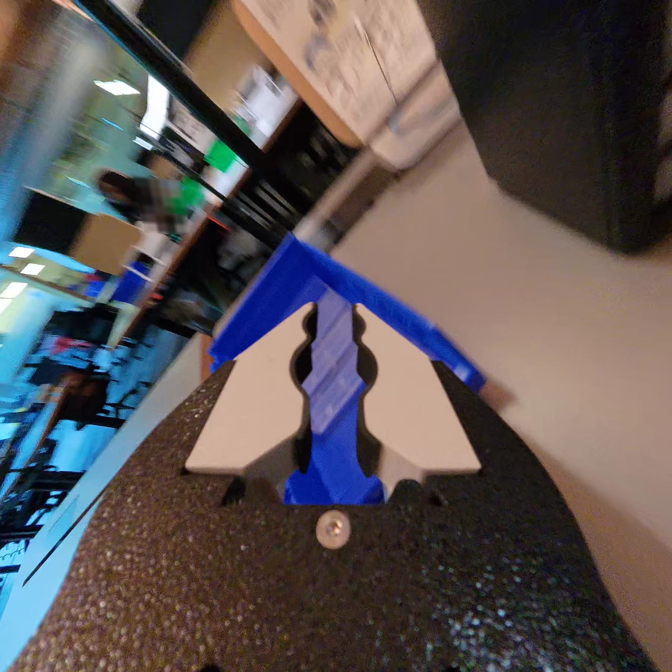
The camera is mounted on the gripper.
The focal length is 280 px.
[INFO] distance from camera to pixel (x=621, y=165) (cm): 15.5
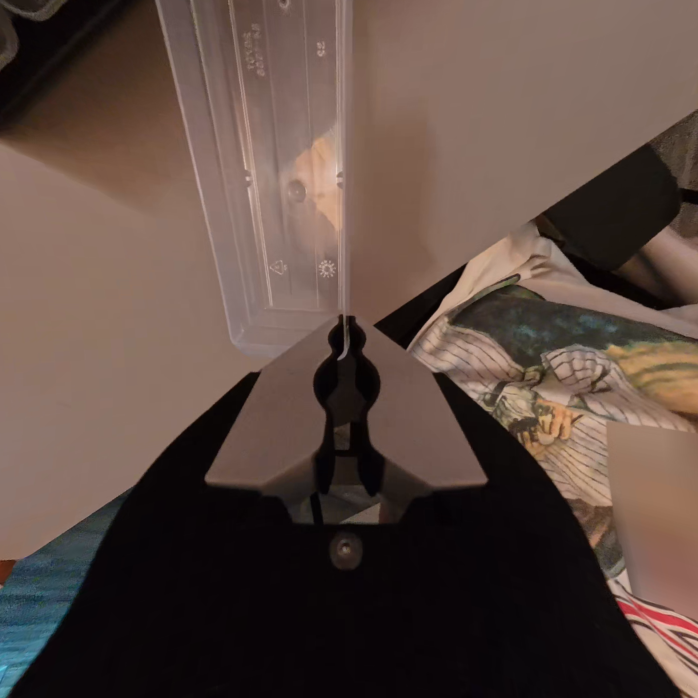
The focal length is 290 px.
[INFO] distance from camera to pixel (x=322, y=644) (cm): 4.0
